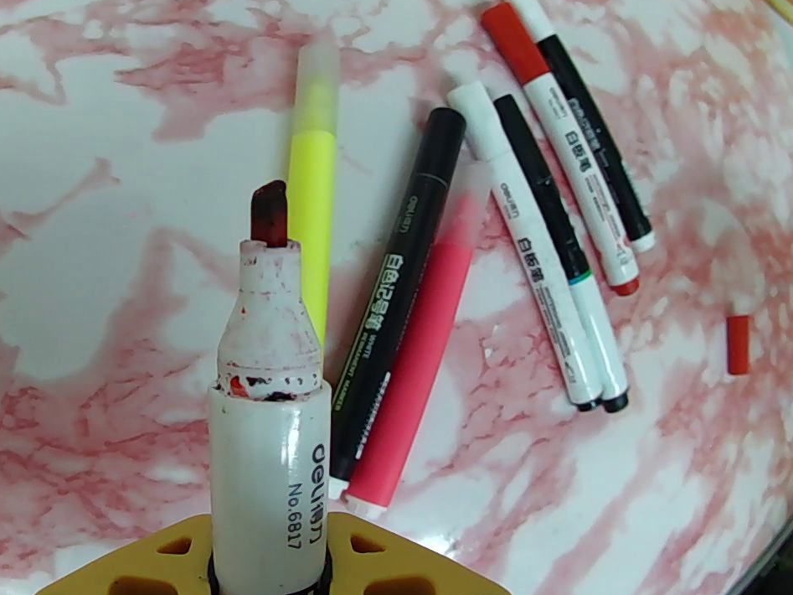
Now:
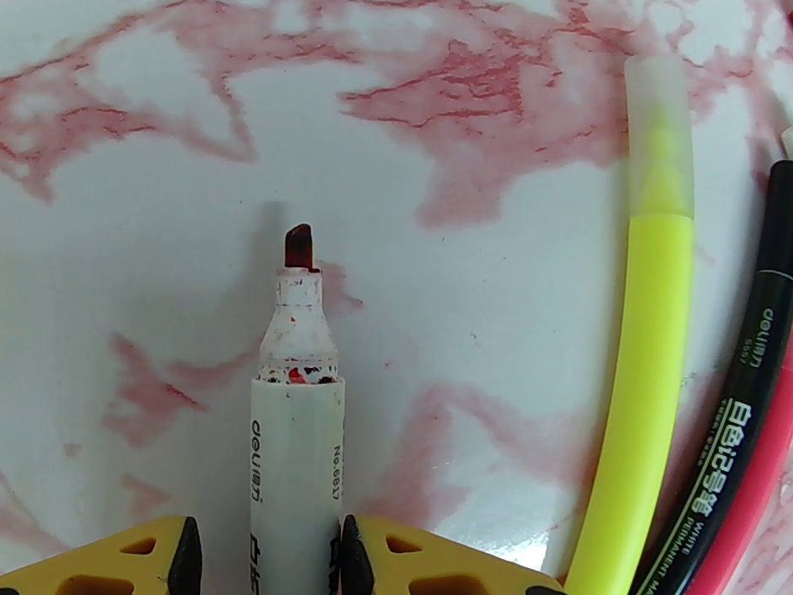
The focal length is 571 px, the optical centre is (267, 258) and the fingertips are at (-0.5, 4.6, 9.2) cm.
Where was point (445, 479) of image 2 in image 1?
[171, 288]
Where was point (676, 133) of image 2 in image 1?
[325, 87]
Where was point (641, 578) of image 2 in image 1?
[337, 380]
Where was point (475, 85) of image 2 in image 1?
[194, 67]
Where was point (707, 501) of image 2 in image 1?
[376, 320]
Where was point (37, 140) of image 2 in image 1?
out of view
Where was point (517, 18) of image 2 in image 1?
[229, 30]
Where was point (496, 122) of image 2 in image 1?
[206, 87]
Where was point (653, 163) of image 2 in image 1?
[307, 104]
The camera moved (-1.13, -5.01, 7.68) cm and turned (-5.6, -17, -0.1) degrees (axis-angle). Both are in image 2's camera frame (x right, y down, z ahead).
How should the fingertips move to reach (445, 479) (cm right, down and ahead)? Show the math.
Same point in image 1: (171, 288)
Lens distortion: too large to triangulate
Estimated depth: about 9.8 cm
Right of the camera: about 3.4 cm
Down from the camera: about 4.2 cm
Offset = (right, down, depth) - fingertips = (3.4, 4.2, 9.8) - (-0.5, 4.6, 9.2) = (3.9, -0.4, 0.6) cm
Between the fingers? maybe
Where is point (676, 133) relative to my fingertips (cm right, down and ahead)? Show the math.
Same point in image 1: (325, 87)
Lens distortion: too large to triangulate
Estimated depth: about 9.0 cm
Right of the camera: about 8.4 cm
Down from the camera: about -2.6 cm
Offset = (right, down, depth) - fingertips = (8.4, -2.6, 9.0) - (-0.5, 4.6, 9.2) = (8.9, -7.2, -0.2) cm
Between the fingers? no
